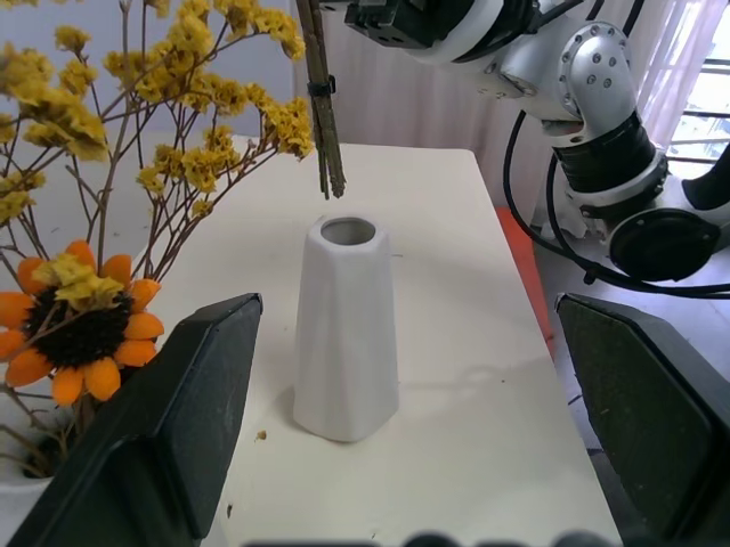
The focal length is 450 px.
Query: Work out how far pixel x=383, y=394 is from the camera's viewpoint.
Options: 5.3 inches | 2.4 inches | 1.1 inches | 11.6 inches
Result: 11.6 inches
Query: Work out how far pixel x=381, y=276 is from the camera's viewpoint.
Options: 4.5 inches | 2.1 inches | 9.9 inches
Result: 9.9 inches
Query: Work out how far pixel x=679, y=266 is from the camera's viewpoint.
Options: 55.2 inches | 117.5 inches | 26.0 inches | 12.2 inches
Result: 12.2 inches
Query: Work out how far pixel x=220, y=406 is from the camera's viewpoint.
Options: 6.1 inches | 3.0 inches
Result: 3.0 inches
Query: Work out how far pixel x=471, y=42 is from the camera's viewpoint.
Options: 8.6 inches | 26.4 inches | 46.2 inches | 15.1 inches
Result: 8.6 inches
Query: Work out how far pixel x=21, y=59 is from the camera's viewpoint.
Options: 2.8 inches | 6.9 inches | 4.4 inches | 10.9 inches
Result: 4.4 inches
